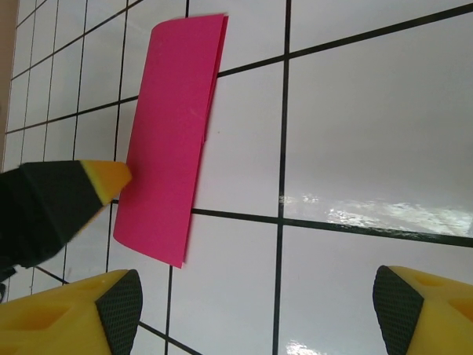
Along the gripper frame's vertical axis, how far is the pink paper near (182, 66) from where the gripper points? up: 3.5 cm
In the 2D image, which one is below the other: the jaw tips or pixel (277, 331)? pixel (277, 331)
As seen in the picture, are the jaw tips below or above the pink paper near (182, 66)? below
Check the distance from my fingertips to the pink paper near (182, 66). 20.6 cm
